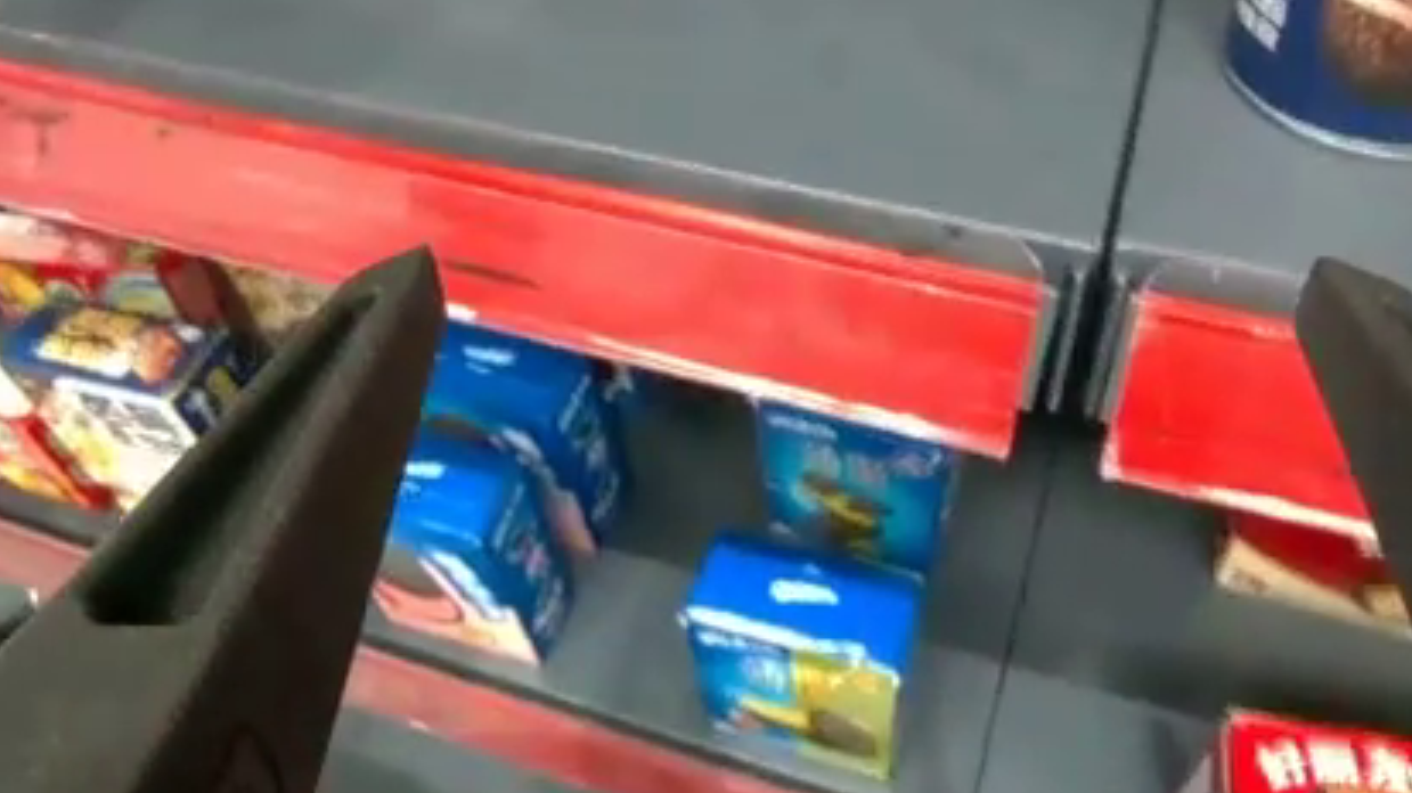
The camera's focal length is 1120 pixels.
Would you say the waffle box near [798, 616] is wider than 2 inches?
yep
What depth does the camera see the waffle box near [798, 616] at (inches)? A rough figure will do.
18
